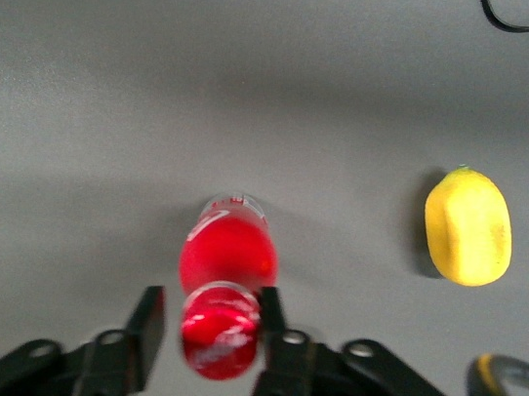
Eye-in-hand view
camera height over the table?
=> The camera is 29.3 cm above the table.
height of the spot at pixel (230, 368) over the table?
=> Measured up from the table, the spot at pixel (230, 368) is at 17.4 cm.
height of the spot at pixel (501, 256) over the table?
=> The spot at pixel (501, 256) is 4.3 cm above the table.
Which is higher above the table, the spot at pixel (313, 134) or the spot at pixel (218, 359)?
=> The one that's higher is the spot at pixel (218, 359).
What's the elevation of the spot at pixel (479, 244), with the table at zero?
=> The spot at pixel (479, 244) is 4.3 cm above the table.
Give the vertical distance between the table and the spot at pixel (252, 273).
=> Relative to the table, the height of the spot at pixel (252, 273) is 13.8 cm.
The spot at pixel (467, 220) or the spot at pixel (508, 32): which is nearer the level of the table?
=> Of the spot at pixel (467, 220) and the spot at pixel (508, 32), the spot at pixel (508, 32) is lower.
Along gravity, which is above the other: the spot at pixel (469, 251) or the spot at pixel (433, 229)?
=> Of the spot at pixel (469, 251) and the spot at pixel (433, 229), the spot at pixel (469, 251) is higher.
